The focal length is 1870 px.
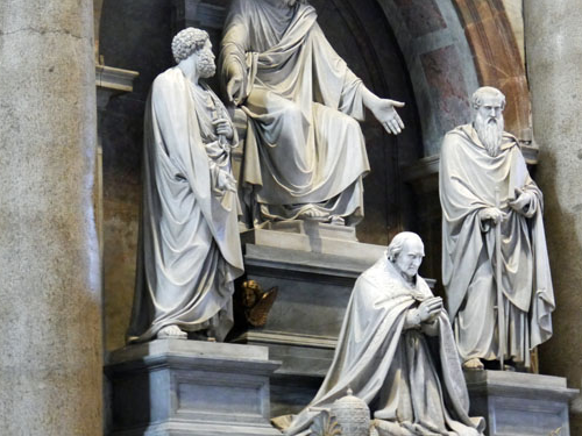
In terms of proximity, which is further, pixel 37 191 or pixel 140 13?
pixel 140 13

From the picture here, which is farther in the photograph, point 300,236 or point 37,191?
point 300,236

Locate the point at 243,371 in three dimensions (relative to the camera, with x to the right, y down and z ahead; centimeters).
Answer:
(-31, 101, 1233)

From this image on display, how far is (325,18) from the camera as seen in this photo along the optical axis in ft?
51.5

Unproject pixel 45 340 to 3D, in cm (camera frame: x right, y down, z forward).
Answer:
(-149, 74, 1137)

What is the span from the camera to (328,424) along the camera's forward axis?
11.9 m

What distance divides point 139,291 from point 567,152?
165 inches

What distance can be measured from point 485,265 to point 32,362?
13.8ft

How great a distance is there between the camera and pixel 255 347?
12445mm

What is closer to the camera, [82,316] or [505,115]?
[82,316]

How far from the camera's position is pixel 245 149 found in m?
13.8

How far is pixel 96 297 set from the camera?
11.7 meters

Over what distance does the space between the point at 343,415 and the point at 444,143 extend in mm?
3249

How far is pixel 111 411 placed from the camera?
12550mm

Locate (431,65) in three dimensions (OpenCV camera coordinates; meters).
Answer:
(1.18, -1.28, 15.73)

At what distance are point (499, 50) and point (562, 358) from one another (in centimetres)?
263

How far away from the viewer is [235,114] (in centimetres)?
1379

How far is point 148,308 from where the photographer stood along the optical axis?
1259 cm

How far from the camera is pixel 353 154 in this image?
14037 millimetres

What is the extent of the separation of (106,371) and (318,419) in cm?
151

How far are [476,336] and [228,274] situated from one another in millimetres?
2379
